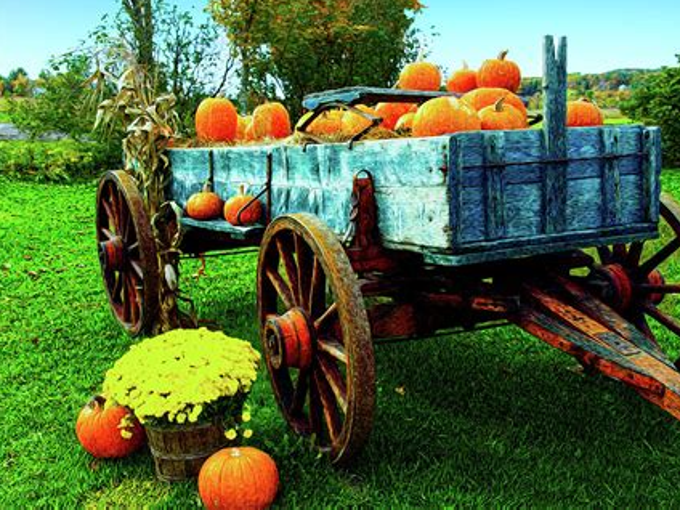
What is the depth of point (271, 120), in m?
5.250
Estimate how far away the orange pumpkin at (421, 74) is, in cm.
420.7
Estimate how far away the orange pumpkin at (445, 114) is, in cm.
311.9
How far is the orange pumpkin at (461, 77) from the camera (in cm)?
410.2
